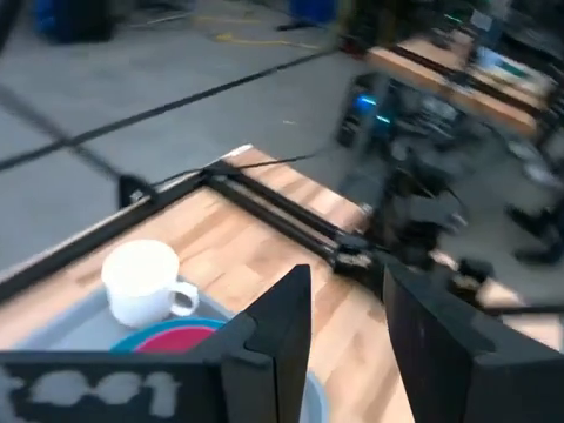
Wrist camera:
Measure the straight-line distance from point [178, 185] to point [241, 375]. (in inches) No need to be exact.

29 inches

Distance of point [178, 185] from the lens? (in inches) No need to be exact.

Point [178, 185] sits about 29 inches away.

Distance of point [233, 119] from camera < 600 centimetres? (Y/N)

Y

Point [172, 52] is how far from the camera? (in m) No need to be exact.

Its depth is about 3.21 metres.

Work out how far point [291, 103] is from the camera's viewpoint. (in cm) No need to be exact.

The camera is 299 centimetres from point [291, 103].

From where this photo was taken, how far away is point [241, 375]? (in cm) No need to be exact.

Somewhere near 4 centimetres.

